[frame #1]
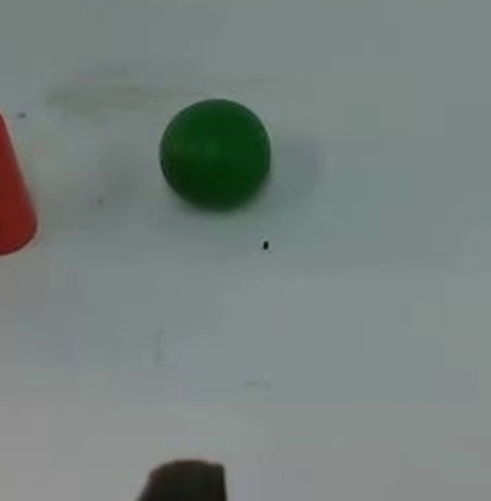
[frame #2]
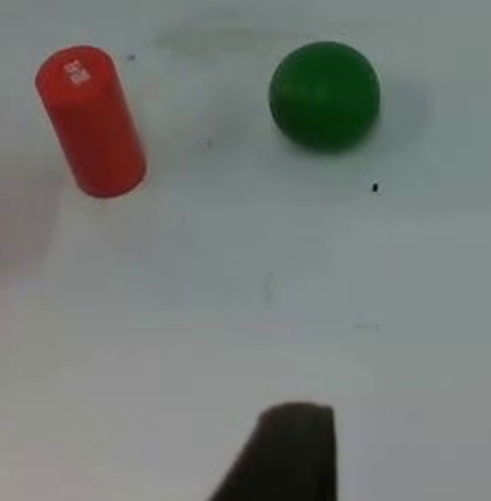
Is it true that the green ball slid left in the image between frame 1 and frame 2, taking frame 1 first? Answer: No.
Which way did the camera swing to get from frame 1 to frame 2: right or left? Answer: Left.
